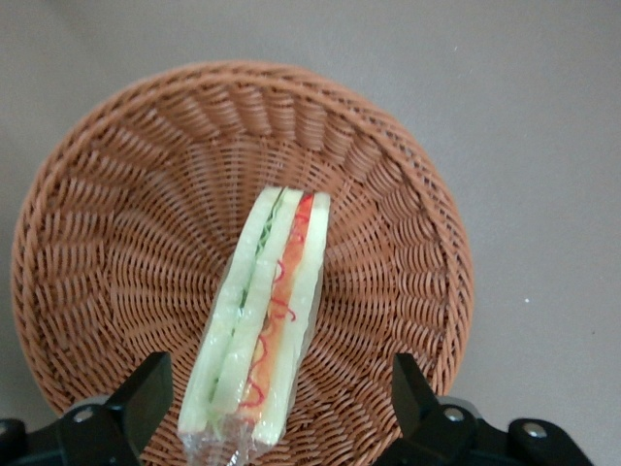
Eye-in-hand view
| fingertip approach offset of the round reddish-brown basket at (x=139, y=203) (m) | 0.12 |
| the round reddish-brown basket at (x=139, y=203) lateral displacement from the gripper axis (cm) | left by 11 |
